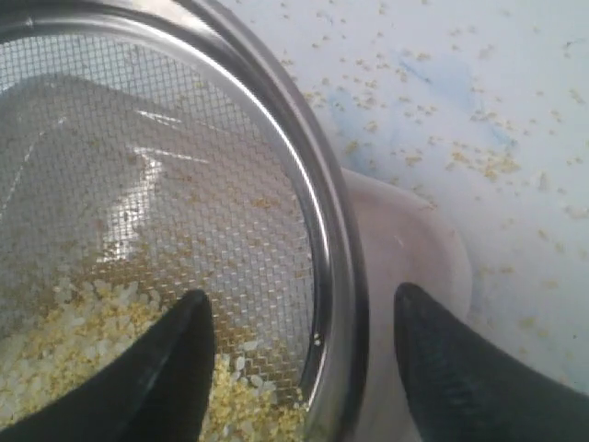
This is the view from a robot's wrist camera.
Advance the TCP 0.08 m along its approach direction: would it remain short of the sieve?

No

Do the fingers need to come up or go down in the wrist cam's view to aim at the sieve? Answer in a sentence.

Pointing the TCP at the sieve means moving it in the image up.

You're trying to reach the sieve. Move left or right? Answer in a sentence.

In the photo, the sieve is found to the left of the gripper.

